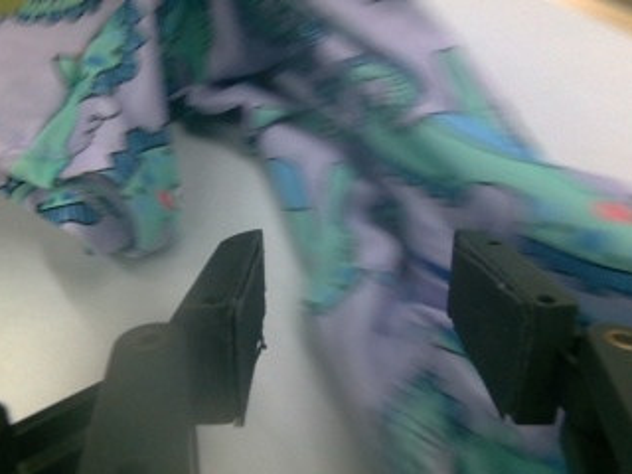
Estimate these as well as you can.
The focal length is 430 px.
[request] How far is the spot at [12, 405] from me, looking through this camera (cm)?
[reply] It's roughly 12.4cm from the lens.
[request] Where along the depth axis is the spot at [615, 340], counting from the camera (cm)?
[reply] Somewhere near 6.5cm.
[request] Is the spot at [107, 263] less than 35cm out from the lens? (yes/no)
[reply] yes
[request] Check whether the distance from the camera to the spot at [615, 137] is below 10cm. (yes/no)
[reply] no
